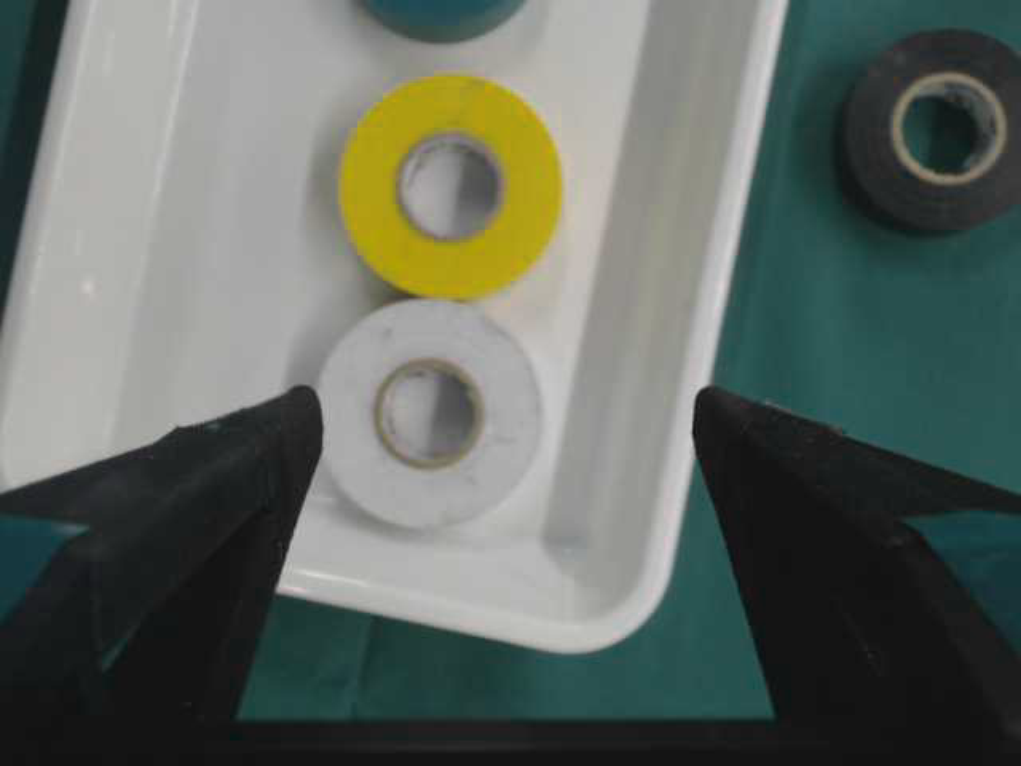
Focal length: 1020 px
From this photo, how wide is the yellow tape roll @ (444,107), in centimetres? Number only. 7.4
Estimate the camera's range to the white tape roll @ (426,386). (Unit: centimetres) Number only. 36.0
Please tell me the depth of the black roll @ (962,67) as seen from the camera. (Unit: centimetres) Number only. 33.4
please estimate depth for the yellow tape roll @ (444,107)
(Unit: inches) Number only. 13.3
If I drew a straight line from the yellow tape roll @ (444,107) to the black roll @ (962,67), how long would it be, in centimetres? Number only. 17.2
